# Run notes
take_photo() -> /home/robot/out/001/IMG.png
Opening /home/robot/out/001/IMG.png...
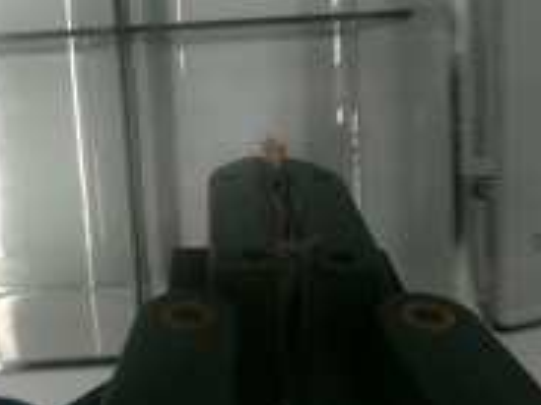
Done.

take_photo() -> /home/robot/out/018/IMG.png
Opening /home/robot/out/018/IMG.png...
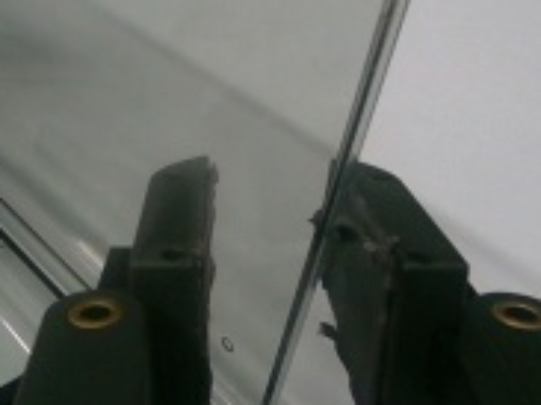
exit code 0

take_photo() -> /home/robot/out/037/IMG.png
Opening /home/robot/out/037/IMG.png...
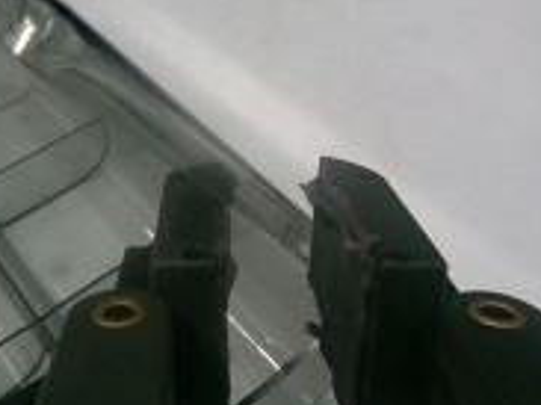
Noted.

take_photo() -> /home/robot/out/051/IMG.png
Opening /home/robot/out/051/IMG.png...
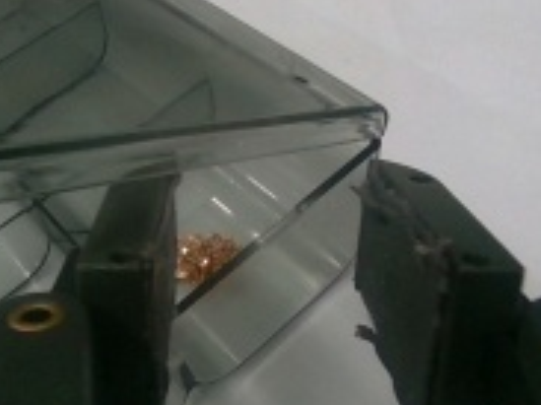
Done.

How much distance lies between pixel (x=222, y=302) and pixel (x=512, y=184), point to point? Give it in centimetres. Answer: 8.7
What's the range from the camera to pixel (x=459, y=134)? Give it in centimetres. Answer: 19.8
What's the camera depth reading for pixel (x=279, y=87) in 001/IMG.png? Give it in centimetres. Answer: 15.3
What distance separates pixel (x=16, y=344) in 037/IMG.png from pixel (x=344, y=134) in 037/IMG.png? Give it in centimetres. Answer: 14.6
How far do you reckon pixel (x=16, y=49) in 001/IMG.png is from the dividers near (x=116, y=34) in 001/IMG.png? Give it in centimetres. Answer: 2.4
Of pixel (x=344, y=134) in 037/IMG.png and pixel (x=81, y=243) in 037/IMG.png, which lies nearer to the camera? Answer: pixel (x=81, y=243) in 037/IMG.png
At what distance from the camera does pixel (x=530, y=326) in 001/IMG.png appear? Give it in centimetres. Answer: 17.4
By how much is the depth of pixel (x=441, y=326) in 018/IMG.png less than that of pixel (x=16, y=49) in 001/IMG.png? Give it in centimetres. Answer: 6.6
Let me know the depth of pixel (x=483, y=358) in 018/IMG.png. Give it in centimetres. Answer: 7.0
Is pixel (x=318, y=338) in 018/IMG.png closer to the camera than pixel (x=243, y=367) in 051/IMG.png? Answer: no
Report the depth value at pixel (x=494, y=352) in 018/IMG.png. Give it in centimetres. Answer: 7.0
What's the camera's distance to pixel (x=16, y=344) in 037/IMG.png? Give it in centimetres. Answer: 19.5
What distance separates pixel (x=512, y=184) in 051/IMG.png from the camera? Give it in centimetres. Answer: 18.6
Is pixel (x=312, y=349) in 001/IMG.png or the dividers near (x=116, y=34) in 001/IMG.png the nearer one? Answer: pixel (x=312, y=349) in 001/IMG.png
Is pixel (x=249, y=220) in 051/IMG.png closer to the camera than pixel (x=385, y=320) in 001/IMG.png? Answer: no
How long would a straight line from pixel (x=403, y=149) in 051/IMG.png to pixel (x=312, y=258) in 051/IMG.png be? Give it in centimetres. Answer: 4.8
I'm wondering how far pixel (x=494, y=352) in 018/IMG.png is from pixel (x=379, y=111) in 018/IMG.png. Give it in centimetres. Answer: 19.7
